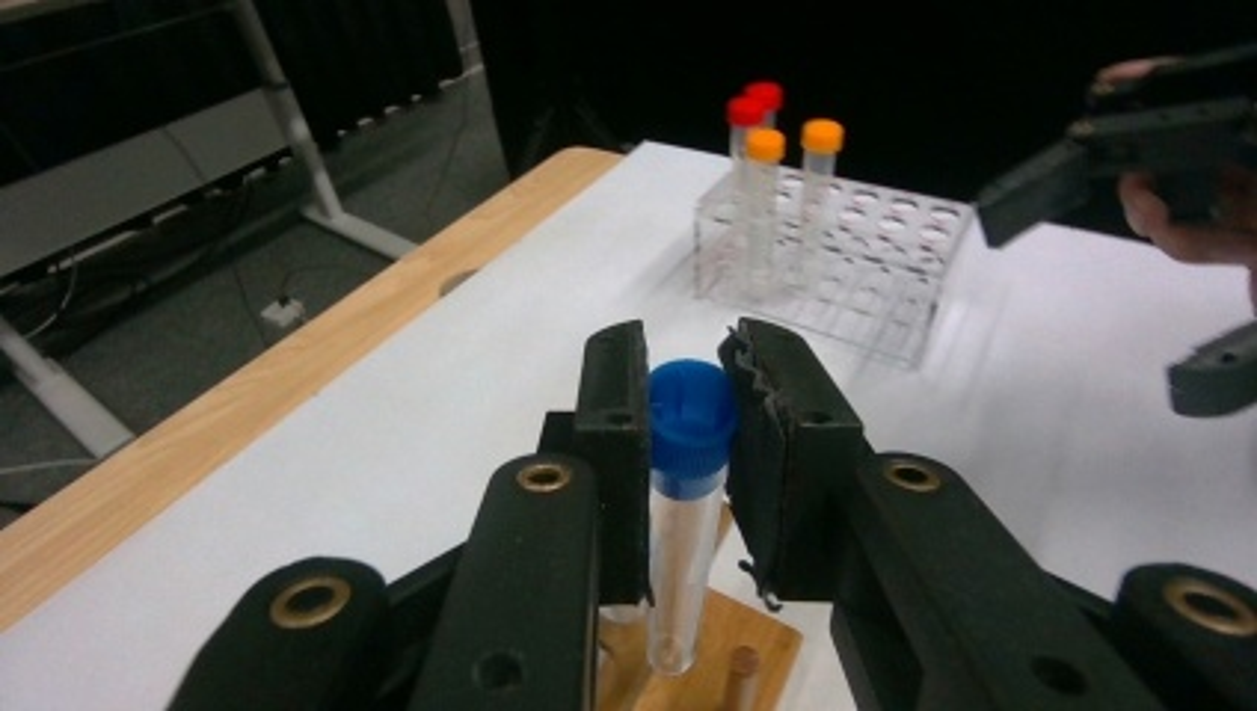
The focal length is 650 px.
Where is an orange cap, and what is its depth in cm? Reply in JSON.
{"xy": [822, 131], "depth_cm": 36.6}
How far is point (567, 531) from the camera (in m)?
0.06
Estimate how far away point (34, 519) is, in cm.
37.8
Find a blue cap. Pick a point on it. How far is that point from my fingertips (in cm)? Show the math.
Where the fingertips would meet: at (683, 399), depth: about 11.4 cm
Blue cap: at (692, 392), depth: about 9.9 cm
Forward = object depth - fingertip depth = 9.9 - 11.4 = -1.5 cm
Right of the fingertips: about 0.0 cm
Down from the fingertips: about -0.2 cm
Straight-line distance = sqrt(forward^2 + right^2 + down^2) = sqrt((-1.5)^2 + 0.0^2 + (-0.2)^2) = 1.5 cm
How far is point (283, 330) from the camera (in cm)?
144.5
